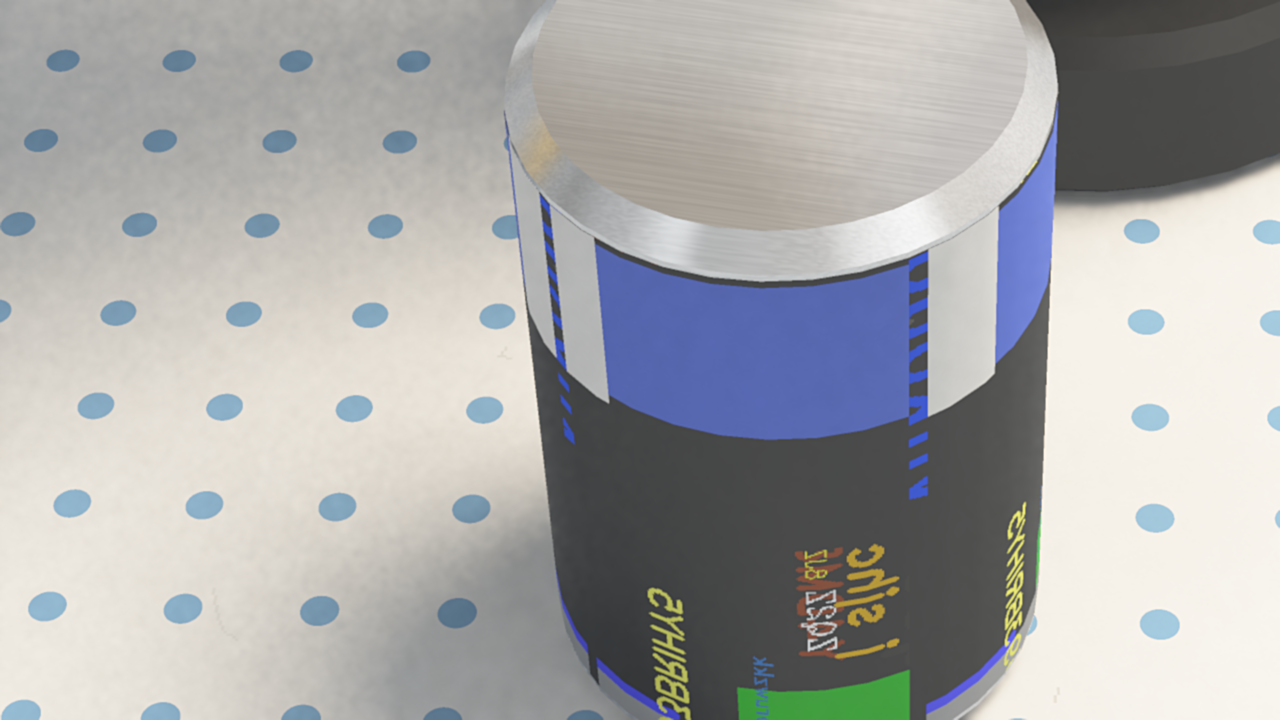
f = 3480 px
range to the can at (789, 344) - 450 millimetres.
greater camera distance (pixel (1149, 349), pixel (711, 294)) - Pixel (1149, 349).
depth to pixel (791, 489) - 470 millimetres.
further back: pixel (595, 85) or pixel (1051, 402) - Pixel (1051, 402).
pixel (883, 5) range from camera - 470 millimetres.
camera-to-pixel (647, 695) distance - 514 millimetres.
measured distance pixel (647, 695) to the can at (789, 344) - 85 millimetres.
